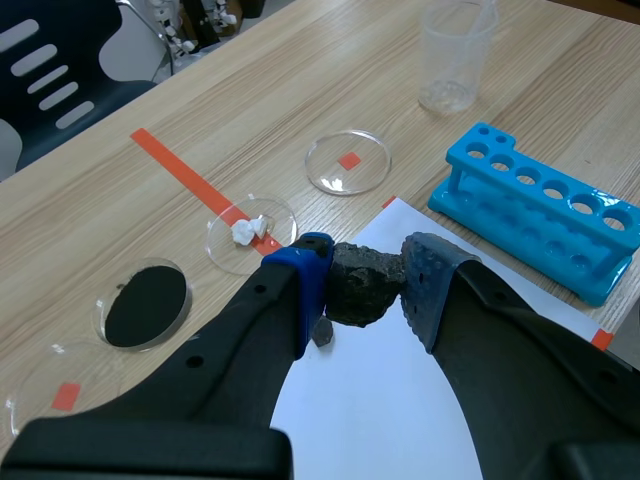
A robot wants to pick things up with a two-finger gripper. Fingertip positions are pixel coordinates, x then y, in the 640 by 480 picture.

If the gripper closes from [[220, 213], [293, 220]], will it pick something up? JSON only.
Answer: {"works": false, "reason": "slips"}

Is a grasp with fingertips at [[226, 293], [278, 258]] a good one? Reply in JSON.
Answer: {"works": false, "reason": "misses"}

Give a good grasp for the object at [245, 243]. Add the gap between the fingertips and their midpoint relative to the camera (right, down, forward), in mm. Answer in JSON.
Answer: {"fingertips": [[245, 216], [259, 252]], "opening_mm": 46, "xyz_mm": [-67, -12, 373]}

